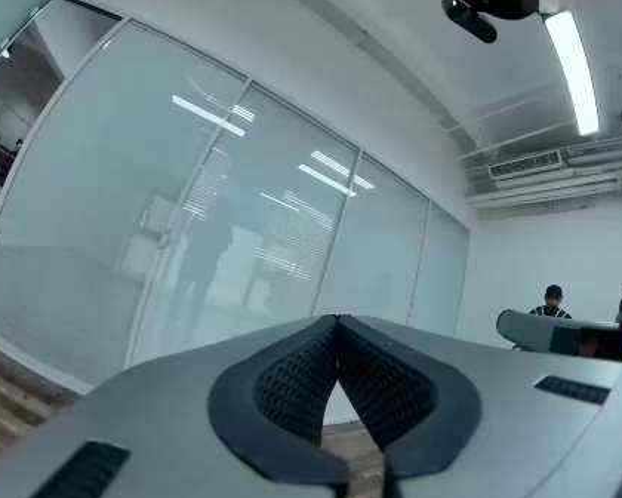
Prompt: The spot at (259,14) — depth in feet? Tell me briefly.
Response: The spot at (259,14) sits 4.0 ft from the camera.

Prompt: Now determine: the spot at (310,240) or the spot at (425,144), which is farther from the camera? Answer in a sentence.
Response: Of the two, the spot at (310,240) and the spot at (425,144), the farther is the spot at (425,144).

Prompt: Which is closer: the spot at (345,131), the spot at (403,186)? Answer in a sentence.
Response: Of the spot at (345,131) and the spot at (403,186), the lower depth value goes to the spot at (345,131).

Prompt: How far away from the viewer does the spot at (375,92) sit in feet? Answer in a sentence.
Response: The camera sees the spot at (375,92) at a depth of 5.9 ft.

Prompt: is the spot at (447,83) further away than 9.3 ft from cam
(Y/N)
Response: N

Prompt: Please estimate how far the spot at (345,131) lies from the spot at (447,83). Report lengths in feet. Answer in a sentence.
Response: Between the spot at (345,131) and the spot at (447,83), the distance is 4.3 ft.

